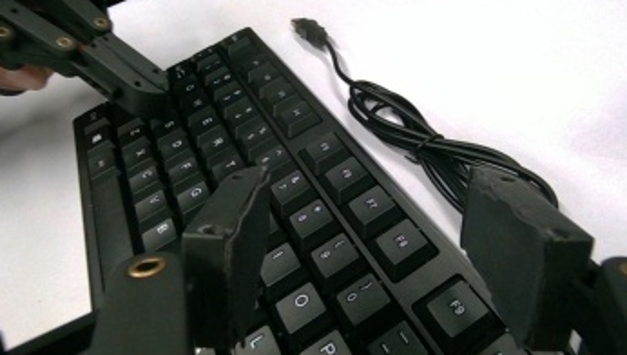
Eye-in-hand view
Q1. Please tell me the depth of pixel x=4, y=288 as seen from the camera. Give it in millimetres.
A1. Maybe 196 millimetres.

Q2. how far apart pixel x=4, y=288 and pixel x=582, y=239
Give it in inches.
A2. 9.4 inches

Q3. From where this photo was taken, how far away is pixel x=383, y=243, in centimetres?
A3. It's 13.8 centimetres away.

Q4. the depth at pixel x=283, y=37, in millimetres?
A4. Around 281 millimetres.

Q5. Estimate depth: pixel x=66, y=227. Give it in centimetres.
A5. The camera is 21.1 centimetres from pixel x=66, y=227.

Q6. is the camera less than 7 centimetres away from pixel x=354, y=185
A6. No.

